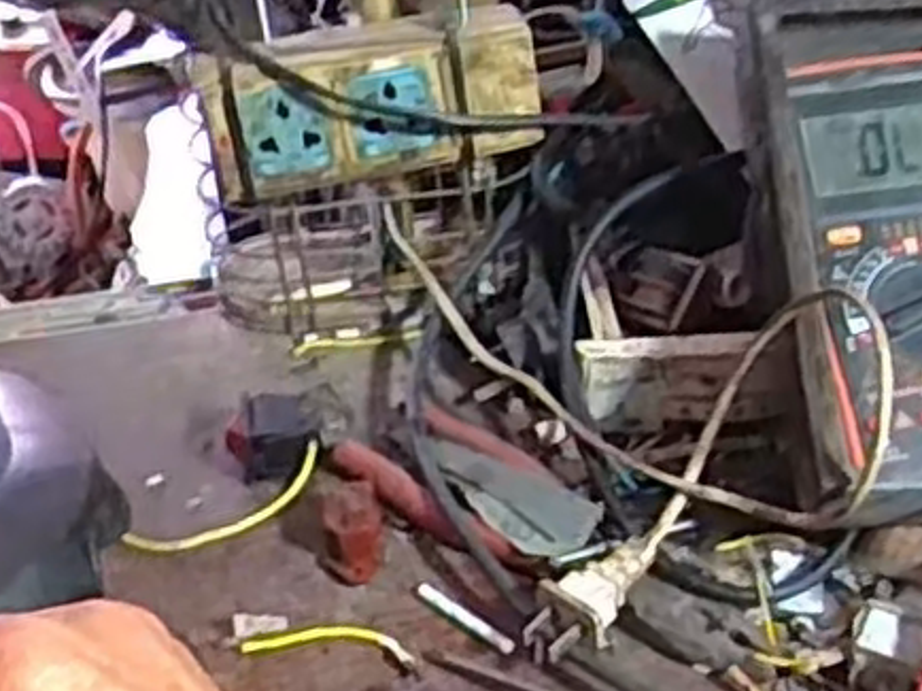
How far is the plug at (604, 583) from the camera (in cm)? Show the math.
Edge pixels: (541, 593), (686, 498)
Real size ≈ 6.3 cm
Apparent size = √((686 - 541)² + (593 - 498)²) = 173 px
Focal length ≈ 1330 px
Distance from the camera = focal length × real size / apparent size = 1330 × 6.3 / 173 = 48.4 cm
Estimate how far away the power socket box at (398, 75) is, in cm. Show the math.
Edge pixels: (209, 135), (537, 68)
Real size ≈ 13.7 cm
Apparent size = √((537 - 209)² + (135 - 68)²) = 335 px
Distance from the camera = focal length × real size / apparent size = 1330 × 13.7 / 335 = 54.4 cm
